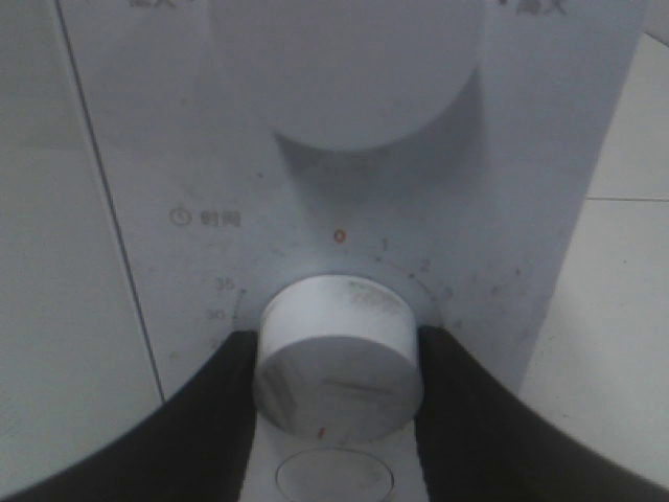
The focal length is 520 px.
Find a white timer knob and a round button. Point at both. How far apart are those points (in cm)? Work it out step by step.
White timer knob: pixel (341, 356), depth ≈ 10.2 cm
Round button: pixel (335, 476), depth ≈ 15.5 cm
Offset across the image ≈ 4.8 cm
Depth offset = 15.5 − 10.2 = 5.3 cm
Straight-line distance = √(offset across the image² + depth offset²) = √(4.8² + 5.3²) = 7.2 cm
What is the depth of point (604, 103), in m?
0.091
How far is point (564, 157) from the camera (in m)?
0.097
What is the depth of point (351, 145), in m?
0.078
